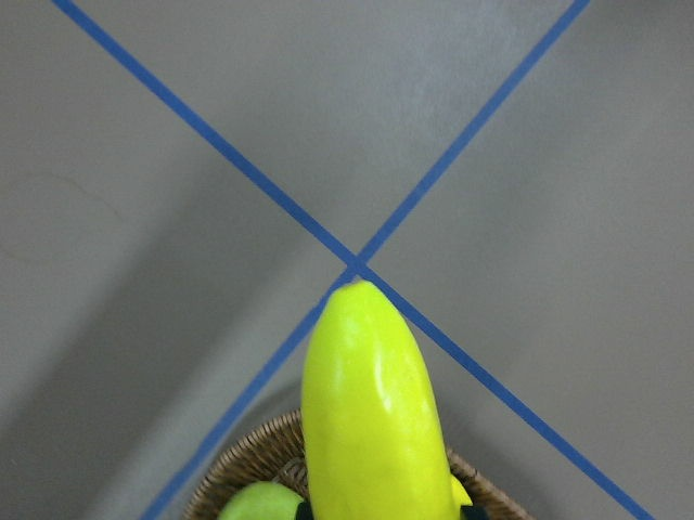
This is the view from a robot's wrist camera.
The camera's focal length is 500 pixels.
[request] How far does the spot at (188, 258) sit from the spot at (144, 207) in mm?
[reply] 51 mm
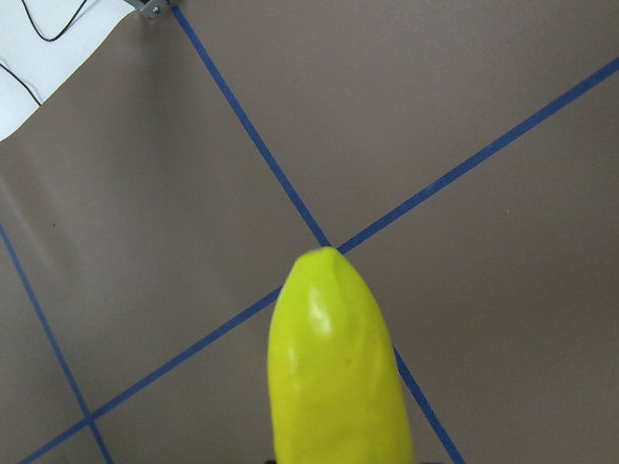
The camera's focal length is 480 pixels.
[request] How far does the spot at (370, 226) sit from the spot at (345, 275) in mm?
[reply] 364 mm
